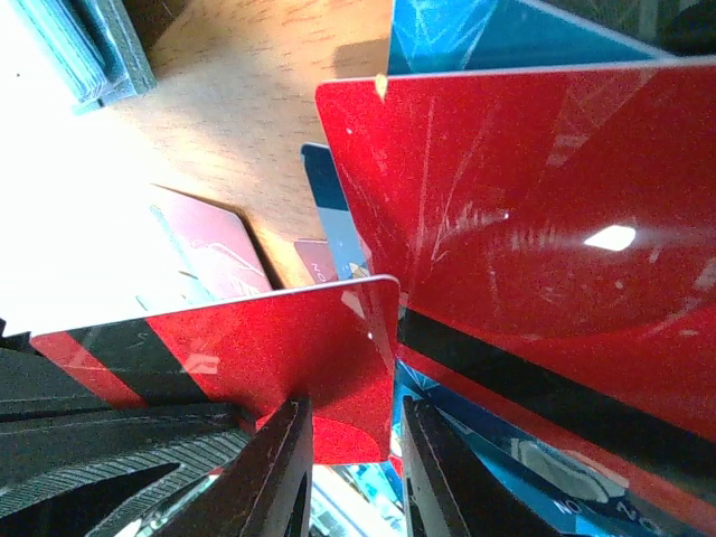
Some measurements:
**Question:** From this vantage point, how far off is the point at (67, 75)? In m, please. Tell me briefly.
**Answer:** The point at (67, 75) is at a depth of 0.075 m.

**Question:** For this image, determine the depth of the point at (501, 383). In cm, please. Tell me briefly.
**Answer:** The point at (501, 383) appears at a camera distance of 6.6 cm.

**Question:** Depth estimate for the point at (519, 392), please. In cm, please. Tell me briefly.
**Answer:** Along the camera's viewing axis, the point at (519, 392) is 6.4 cm out.

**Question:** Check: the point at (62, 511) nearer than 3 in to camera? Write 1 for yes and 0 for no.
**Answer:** 0

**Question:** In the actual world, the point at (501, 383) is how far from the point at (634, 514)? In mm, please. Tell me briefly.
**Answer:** A string stretched from the point at (501, 383) to the point at (634, 514) would measure 24 mm.

